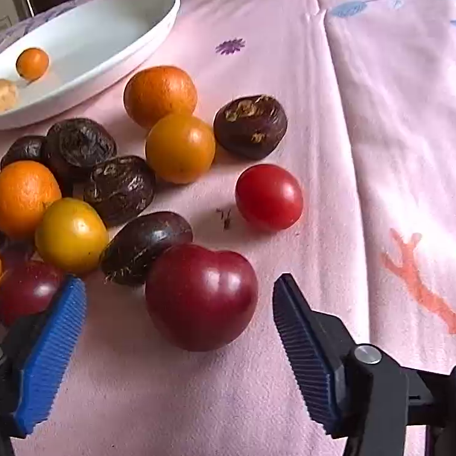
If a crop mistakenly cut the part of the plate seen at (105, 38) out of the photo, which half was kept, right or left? right
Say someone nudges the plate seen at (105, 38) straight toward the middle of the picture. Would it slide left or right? right
